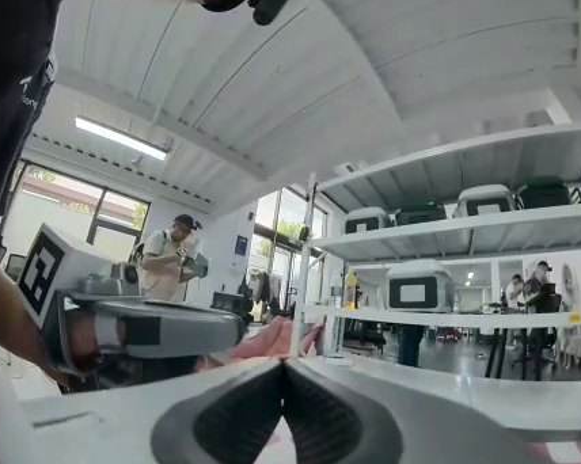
the spot at pixel (284, 110) camera depth:
7.5 ft.
the spot at pixel (318, 84) camera depth:
6.3 ft.
the spot at pixel (181, 137) camera depth:
8.3 ft.
the spot at pixel (220, 140) camera depth:
9.5 ft.
